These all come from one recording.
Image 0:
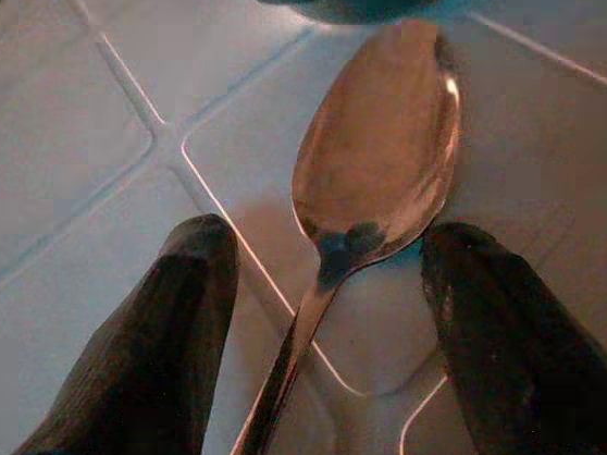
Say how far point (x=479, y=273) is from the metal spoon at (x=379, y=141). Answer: Point (x=479, y=273) and the metal spoon at (x=379, y=141) sit about 4.8 cm from each other.
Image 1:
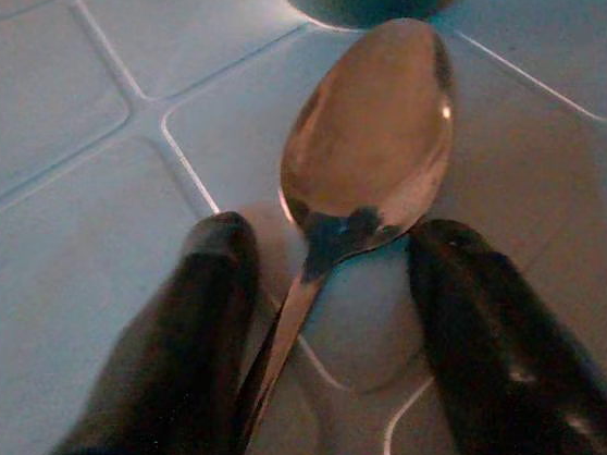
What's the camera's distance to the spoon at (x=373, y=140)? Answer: The spoon at (x=373, y=140) has a depth from the camera of 10.8 cm.
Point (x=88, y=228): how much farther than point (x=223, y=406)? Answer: The difference in camera distance, point (x=88, y=228) minus point (x=223, y=406), is 2.8 cm.
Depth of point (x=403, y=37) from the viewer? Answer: The estimated depth of point (x=403, y=37) from the camera is 11.9 cm.
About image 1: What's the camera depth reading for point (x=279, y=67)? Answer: Point (x=279, y=67) has a depth from the camera of 13.0 cm.
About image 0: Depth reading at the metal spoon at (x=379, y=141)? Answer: The distance from the camera to the metal spoon at (x=379, y=141) is 11.3 cm.
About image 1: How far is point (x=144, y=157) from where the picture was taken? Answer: In camera coordinates, point (x=144, y=157) has a depth of 11.5 cm.
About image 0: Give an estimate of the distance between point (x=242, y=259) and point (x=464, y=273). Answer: The actual distance between point (x=242, y=259) and point (x=464, y=273) is close to 5.3 cm.
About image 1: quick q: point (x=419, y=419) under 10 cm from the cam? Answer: Yep
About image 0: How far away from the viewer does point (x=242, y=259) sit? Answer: The distance from the camera to point (x=242, y=259) is 10.9 cm.
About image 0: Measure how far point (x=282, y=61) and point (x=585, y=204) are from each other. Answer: Measured point to point, point (x=282, y=61) and point (x=585, y=204) are 9.9 cm apart.
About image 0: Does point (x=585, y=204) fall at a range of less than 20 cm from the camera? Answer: Yep
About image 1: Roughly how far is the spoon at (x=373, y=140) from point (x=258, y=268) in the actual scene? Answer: The direct distance between the spoon at (x=373, y=140) and point (x=258, y=268) works out to 4.2 cm.
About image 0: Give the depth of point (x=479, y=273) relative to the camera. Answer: By my estimate, point (x=479, y=273) is 7.8 cm from the camera.
